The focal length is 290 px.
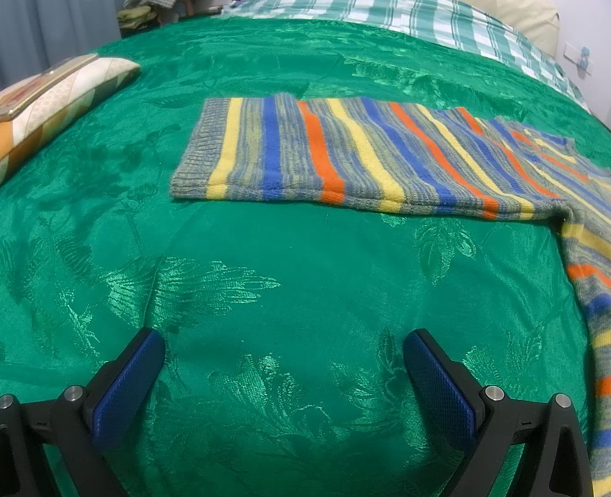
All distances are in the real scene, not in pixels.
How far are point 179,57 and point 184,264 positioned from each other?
1.346ft

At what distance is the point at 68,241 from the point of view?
11.5 cm

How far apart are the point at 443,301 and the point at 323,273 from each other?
0.052 m

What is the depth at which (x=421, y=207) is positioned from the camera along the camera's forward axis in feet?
0.438

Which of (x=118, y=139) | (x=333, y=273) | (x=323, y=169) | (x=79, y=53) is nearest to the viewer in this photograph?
(x=333, y=273)

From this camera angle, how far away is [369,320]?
0.103m

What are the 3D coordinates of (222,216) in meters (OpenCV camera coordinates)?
(-0.039, -0.015, 0.128)

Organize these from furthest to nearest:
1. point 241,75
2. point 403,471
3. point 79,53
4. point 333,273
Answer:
point 79,53, point 241,75, point 333,273, point 403,471

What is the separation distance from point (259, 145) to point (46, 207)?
0.153 m

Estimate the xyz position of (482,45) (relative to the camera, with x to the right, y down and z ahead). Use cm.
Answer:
(68.5, -75.3, 70.8)

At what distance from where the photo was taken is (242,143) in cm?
15.8

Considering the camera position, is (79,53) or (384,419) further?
(79,53)

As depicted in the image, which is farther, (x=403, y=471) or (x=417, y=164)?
(x=417, y=164)

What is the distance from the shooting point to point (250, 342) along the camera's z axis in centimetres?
9.5

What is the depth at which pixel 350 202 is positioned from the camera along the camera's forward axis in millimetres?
134

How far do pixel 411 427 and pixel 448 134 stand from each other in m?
0.193

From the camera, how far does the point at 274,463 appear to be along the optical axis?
7.0 cm

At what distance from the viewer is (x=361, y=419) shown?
0.081 meters

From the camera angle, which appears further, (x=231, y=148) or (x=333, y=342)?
(x=231, y=148)

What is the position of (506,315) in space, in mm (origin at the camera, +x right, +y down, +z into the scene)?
(93, 30, 104)

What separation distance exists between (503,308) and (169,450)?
0.476 feet

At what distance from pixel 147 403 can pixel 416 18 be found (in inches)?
51.49

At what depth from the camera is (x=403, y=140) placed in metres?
0.169
